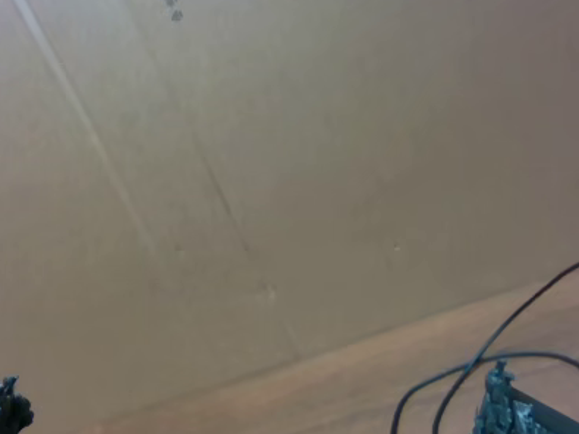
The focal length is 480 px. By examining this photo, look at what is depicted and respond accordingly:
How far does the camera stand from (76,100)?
657 millimetres

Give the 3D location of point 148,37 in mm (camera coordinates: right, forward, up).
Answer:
(-188, 626, 240)

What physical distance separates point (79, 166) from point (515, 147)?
598 millimetres

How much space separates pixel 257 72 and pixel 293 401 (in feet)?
1.449

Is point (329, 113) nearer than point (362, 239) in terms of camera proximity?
Yes

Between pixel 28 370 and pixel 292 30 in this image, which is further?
pixel 28 370

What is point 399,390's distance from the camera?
1.884 ft

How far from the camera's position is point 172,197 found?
26.96 inches

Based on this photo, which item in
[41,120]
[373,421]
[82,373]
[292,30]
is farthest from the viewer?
[82,373]

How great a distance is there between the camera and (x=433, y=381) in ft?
1.852

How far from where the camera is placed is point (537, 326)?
1.915ft

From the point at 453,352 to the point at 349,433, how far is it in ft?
0.543

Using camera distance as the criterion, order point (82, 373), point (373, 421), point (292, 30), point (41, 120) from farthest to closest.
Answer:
point (82, 373)
point (41, 120)
point (292, 30)
point (373, 421)

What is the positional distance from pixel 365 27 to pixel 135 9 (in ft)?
0.982

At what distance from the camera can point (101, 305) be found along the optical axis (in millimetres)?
744

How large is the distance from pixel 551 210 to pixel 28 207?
2.457 feet

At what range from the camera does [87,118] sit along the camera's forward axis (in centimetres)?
66.3

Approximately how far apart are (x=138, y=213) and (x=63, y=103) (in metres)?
0.189

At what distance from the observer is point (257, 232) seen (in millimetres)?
688

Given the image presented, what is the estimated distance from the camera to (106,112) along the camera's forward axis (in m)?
0.659

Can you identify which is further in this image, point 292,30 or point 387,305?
point 387,305

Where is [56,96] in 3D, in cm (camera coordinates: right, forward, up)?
(-33.4, 65.8, 17.4)

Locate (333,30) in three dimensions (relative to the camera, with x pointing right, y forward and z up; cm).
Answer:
(5.4, 60.6, 23.3)
